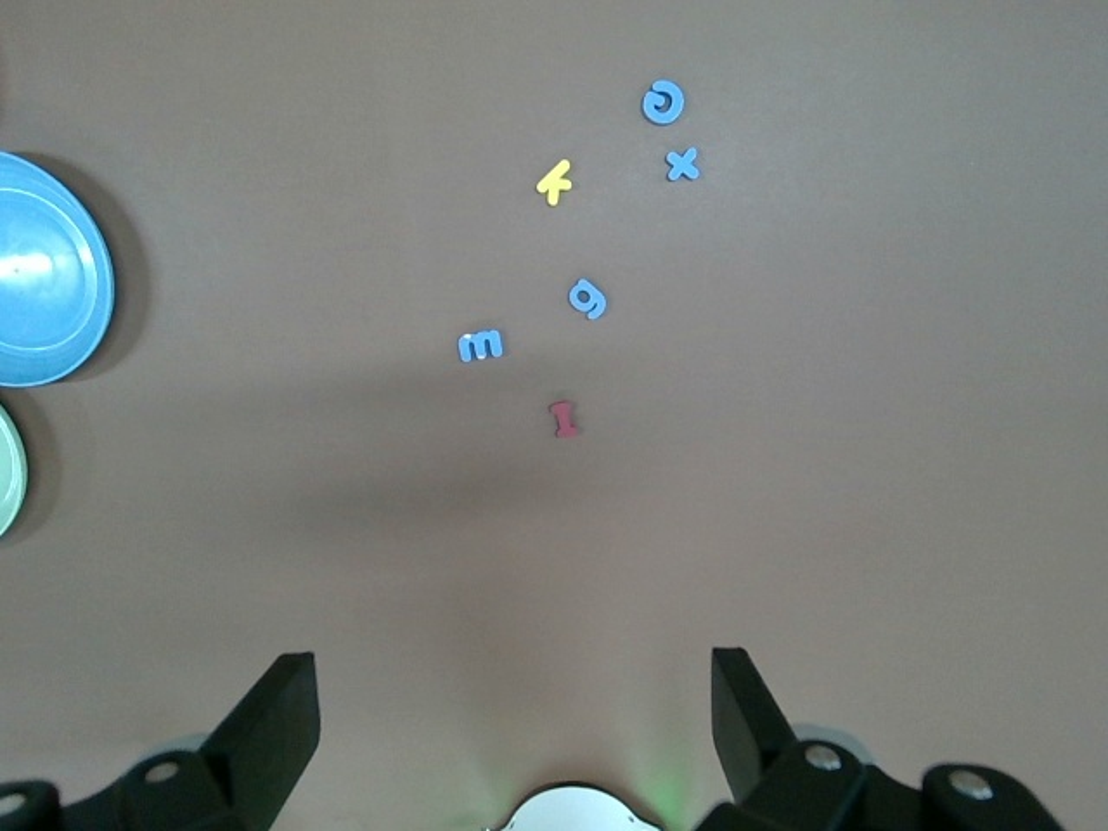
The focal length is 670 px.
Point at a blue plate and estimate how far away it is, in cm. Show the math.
Location: (56, 264)
Edge pixels: (57, 180), (57, 380)
Size in the image = 380 - 180 = 200 px
True size ≈ 16.9 cm
Depth = focal length · true size / size in the image = 670 · 16.9 / 200 = 56.6 cm
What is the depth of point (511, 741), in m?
0.687
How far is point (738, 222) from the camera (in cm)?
55.7
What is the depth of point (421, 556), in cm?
64.1
